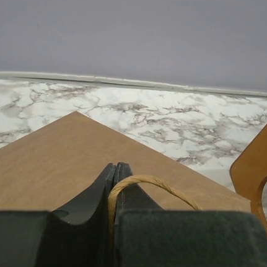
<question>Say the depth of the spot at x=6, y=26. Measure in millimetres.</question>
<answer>547 millimetres</answer>
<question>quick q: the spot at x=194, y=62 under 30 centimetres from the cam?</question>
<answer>no</answer>
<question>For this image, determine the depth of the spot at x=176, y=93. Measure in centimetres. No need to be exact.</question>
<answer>69 centimetres</answer>
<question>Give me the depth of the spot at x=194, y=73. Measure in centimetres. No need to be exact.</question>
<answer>71 centimetres</answer>
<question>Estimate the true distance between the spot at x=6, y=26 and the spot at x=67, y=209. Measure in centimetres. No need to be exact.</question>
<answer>60 centimetres</answer>
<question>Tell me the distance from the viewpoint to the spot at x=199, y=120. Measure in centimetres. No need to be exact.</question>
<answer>63 centimetres</answer>
